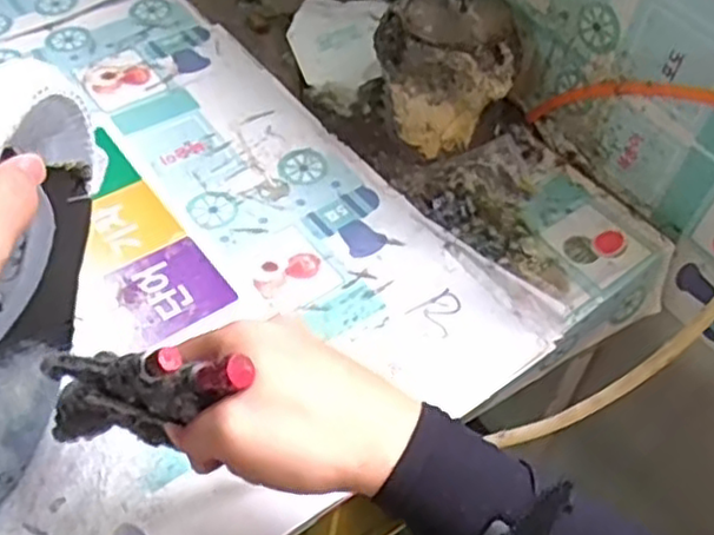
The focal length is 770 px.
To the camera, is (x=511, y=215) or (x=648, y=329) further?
(x=648, y=329)

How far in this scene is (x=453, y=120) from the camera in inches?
23.34

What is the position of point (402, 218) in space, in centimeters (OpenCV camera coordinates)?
(3.5, -3.8, 59.8)

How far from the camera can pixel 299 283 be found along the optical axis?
1.838 ft

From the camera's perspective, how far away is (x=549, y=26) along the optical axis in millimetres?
627

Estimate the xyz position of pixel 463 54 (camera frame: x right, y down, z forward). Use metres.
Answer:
(0.077, -0.153, 0.551)

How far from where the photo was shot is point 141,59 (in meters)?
0.71

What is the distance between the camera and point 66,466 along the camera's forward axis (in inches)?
18.08

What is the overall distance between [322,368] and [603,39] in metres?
0.38

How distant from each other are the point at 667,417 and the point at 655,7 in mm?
397

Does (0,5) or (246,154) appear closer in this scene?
(246,154)

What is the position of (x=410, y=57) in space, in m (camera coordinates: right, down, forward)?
(0.040, -0.155, 0.568)

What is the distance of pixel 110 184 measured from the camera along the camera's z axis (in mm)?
618

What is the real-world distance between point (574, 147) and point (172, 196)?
343 mm

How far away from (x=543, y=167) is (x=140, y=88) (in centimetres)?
35.7

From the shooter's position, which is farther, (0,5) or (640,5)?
(0,5)

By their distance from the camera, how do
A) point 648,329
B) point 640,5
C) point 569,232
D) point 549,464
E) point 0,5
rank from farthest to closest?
point 549,464
point 0,5
point 648,329
point 569,232
point 640,5

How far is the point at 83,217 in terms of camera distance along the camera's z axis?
41.5 centimetres

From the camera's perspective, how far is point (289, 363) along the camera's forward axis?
34.6 cm

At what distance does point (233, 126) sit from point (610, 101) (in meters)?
0.31

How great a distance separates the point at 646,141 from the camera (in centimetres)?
60.5

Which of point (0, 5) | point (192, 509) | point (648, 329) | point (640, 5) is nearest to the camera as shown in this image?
point (192, 509)

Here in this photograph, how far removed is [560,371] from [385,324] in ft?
0.84
